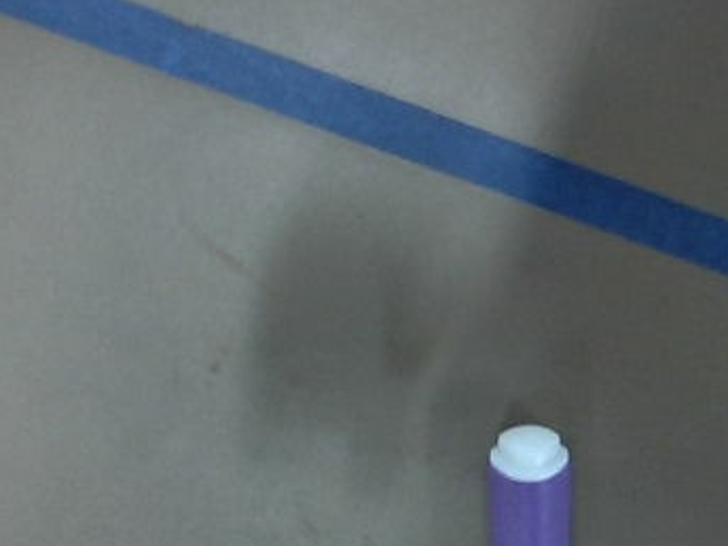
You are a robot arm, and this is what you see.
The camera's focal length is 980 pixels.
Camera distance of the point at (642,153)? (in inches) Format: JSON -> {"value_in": 7.0}
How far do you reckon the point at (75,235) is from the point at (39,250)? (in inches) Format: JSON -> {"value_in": 0.3}
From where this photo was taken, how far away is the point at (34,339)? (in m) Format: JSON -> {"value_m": 0.201}
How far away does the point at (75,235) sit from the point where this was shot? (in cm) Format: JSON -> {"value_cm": 19.5}
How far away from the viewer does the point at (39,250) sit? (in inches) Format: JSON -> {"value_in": 7.7}
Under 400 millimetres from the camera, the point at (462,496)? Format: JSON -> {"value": true}
